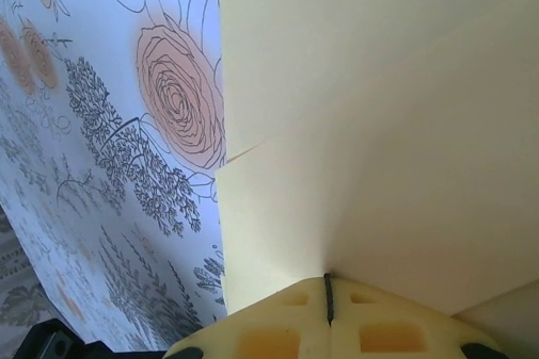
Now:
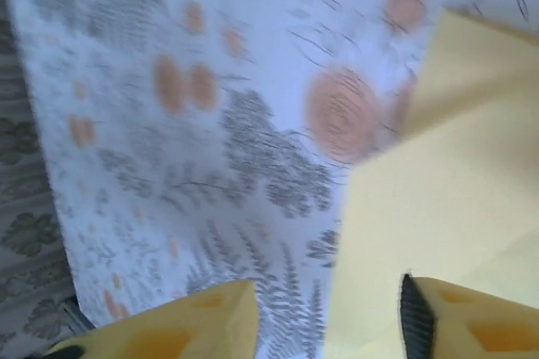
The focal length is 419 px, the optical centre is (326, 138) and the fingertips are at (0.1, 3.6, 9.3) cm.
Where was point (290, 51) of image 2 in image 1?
out of view
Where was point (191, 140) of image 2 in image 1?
[55, 127]
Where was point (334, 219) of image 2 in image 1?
[210, 246]
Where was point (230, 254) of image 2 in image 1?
[130, 268]
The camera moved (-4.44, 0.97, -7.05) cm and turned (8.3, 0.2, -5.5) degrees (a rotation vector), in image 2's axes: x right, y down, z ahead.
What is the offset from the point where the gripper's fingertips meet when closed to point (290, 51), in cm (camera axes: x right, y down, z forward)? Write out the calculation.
In image 1: out of view, so can't triangulate
Estimated depth: about 19.0 cm
Right of the camera = (x - centre x) * depth / focal length = (290 - 326) * 19.0 / 419 = -1.6 cm
Down from the camera = (y - centre y) * depth / focal length = (51 - 138) * 19.0 / 419 = -3.9 cm
From the fingertips = (right, down, depth) - fingertips = (-1.6, -3.9, 19.0) - (0.1, 3.6, 9.3) = (-1.7, -7.5, 9.7) cm
Is that point where the fingertips would close? no
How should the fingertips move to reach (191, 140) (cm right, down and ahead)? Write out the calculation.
In image 1: (55, 127)
Lens distortion: small
With the camera's turn undone = (55, 127) rotated by (-8.3, -0.2, 5.5) degrees = (52, 162)
Shift in x = 52 - 191 = -139 px
Pixels from centre = 52 - 326 = -274 px
Depth = (focal length * move right - pixels from centre * move ahead) / shift = (419 * (-4.44) - (-274) * (-7.05)) / (-139) = (-1860.36 - 1931.7) / (-139) = -3792.06 / (-139) = 27.3 cm
Right of the camera = (x - centre x) * depth / focal length = (191 - 326) * 27.3 / 419 = -8.8 cm
Down from the camera = (y - centre y) * depth / focal length = (140 - 138) * 27.3 / 419 = 0.1 cm
From the fingertips = (right, down, depth) - fingertips = (-8.8, 0.1, 27.3) - (0.1, 3.6, 9.3) = (-8.9, -3.5, 18.0) cm
Is that point where the fingertips would close? no
